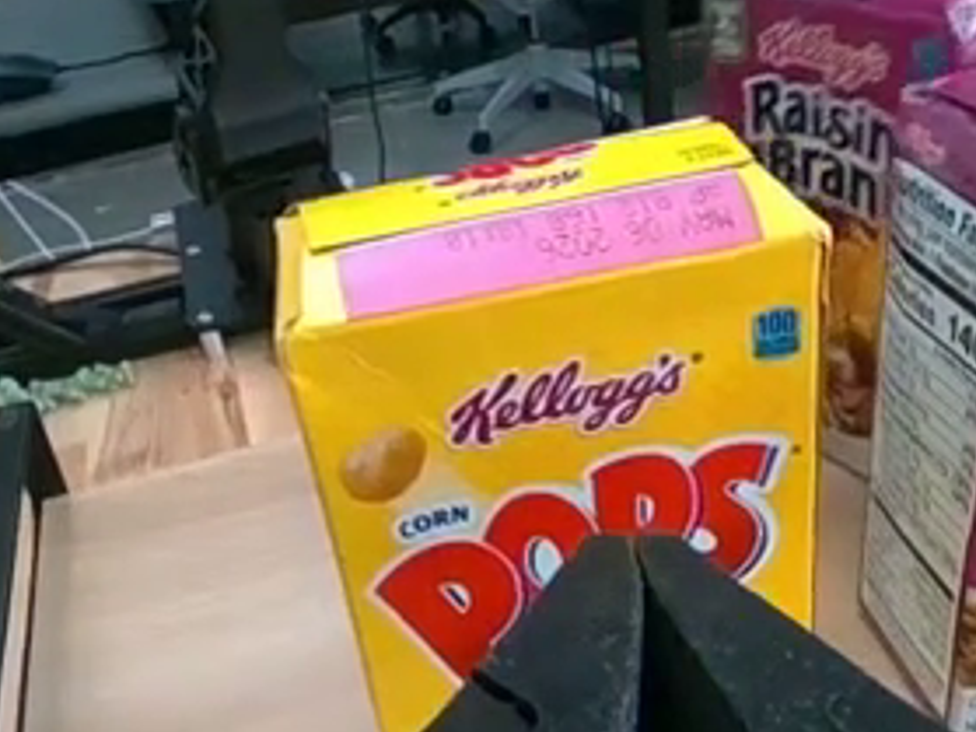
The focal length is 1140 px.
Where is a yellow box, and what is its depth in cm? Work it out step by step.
Location: (568, 418)
Edge pixels: (314, 486), (819, 353)
Apparent size = √((819 - 314)² + (486 - 353)²) = 522 px
Real size ≈ 7.2 cm
Depth = focal length · real size / apparent size = 1140 · 7.2 / 522 = 15.7 cm
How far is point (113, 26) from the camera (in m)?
1.160
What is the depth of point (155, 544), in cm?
30.8
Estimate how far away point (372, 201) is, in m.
0.162
